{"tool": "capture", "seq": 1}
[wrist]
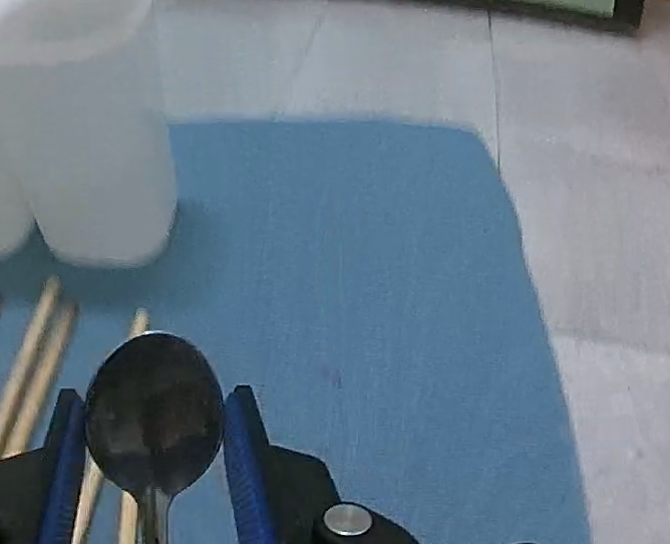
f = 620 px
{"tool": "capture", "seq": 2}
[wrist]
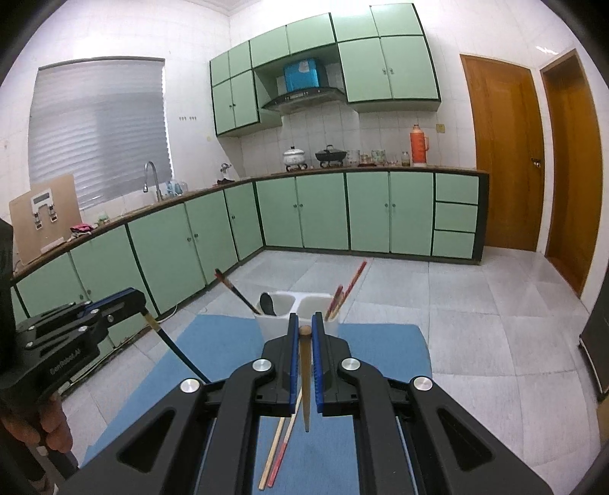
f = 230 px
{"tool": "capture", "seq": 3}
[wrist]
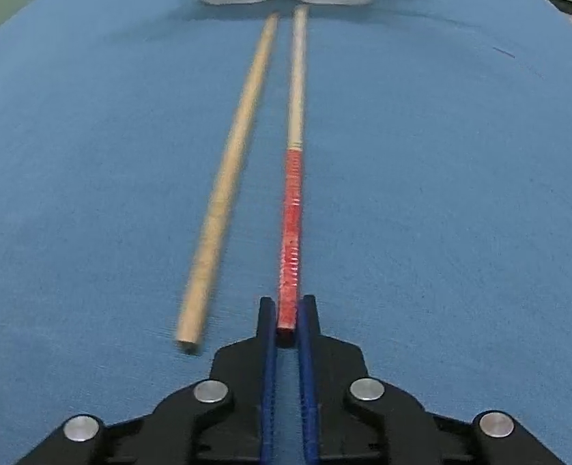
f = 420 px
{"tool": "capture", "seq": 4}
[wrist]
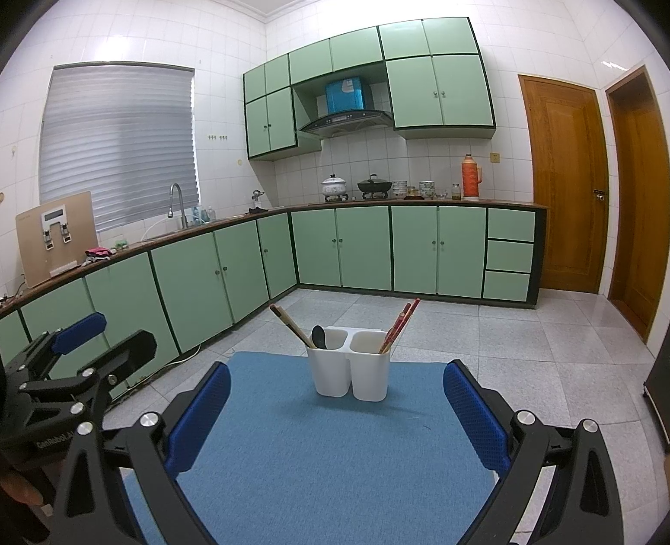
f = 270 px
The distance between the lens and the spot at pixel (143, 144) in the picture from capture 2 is 1543 mm.
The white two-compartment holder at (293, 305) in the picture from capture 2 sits 402 mm from the camera.
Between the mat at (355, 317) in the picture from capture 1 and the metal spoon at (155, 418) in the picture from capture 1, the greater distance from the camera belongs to the mat.
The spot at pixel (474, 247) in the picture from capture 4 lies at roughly 1727 mm from the camera.
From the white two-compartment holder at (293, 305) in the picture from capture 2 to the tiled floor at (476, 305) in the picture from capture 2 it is 1373 mm.
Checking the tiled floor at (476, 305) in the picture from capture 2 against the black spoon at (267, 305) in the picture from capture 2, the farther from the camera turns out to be the tiled floor.
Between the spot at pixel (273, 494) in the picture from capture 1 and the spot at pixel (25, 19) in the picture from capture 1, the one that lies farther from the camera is the spot at pixel (25, 19) in the picture from capture 1.
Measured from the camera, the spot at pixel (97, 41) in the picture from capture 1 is 202 mm away.
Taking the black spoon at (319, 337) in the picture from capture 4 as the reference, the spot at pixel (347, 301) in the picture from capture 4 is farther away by 1660 mm.
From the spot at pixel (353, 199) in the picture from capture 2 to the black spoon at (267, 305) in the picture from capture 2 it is 1627 mm.
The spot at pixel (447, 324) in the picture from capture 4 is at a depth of 1646 mm.
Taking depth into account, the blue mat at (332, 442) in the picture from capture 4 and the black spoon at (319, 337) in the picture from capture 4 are 199 mm apart.
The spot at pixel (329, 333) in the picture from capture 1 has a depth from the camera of 265 mm.
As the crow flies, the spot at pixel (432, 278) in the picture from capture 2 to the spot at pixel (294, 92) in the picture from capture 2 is 1954 mm.
